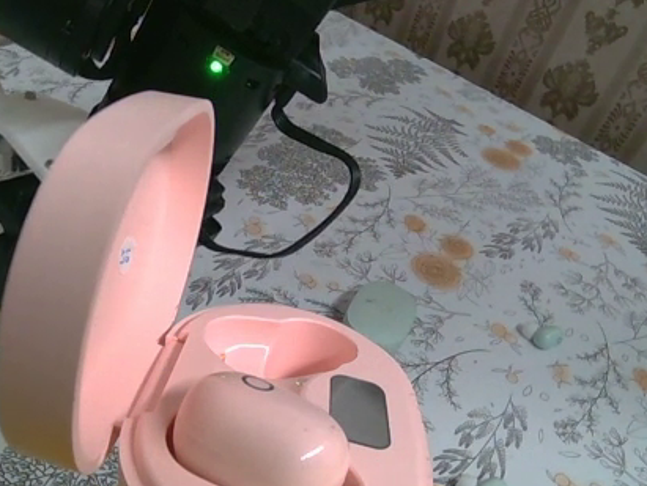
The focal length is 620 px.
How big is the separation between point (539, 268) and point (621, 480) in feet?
0.621

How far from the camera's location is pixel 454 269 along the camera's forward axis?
485mm

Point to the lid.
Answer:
[107, 280]

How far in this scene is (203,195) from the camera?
0.337 ft

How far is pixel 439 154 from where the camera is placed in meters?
0.621

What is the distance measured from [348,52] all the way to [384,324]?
1.543ft

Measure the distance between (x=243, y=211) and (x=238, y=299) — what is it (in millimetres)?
96

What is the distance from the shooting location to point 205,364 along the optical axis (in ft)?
0.286

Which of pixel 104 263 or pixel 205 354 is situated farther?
pixel 205 354

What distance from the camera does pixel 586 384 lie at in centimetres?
42.4

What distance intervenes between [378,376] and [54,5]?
175mm

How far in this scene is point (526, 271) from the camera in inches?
19.96

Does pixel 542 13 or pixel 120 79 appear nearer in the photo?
pixel 120 79

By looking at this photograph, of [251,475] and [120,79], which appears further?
[120,79]

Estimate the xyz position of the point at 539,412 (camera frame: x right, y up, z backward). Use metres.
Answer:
(0.136, -0.108, -0.393)

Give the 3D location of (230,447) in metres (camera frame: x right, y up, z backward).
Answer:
(-0.010, -0.022, -0.065)

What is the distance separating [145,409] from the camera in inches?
2.94

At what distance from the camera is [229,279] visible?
16.26 inches
